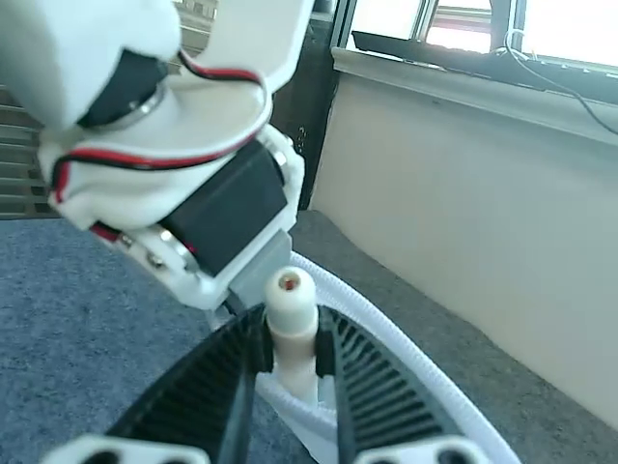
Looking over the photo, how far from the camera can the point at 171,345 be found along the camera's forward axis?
0.379 metres

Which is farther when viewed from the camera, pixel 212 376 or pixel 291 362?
pixel 291 362

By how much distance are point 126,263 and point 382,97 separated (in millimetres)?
393

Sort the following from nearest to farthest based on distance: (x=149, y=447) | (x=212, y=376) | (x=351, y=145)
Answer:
(x=149, y=447) → (x=212, y=376) → (x=351, y=145)

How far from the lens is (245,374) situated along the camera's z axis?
3.88 inches

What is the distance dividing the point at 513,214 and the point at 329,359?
423mm

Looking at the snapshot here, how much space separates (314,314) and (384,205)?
0.521 meters

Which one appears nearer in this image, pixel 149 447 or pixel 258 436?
pixel 149 447

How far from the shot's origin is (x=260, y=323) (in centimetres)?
11.5

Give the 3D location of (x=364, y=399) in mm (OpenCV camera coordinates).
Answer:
(9, 34, 90)

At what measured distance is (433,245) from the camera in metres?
0.563

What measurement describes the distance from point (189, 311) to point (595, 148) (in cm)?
41.4

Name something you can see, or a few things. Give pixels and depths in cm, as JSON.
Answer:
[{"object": "white pen", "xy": [291, 301], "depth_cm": 10.8}]

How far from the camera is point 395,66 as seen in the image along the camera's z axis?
0.547m

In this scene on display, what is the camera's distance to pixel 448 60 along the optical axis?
0.482 metres

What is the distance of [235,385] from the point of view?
0.094 meters

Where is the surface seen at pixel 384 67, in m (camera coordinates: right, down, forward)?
(0.082, -0.212, 0.561)

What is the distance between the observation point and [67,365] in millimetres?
333
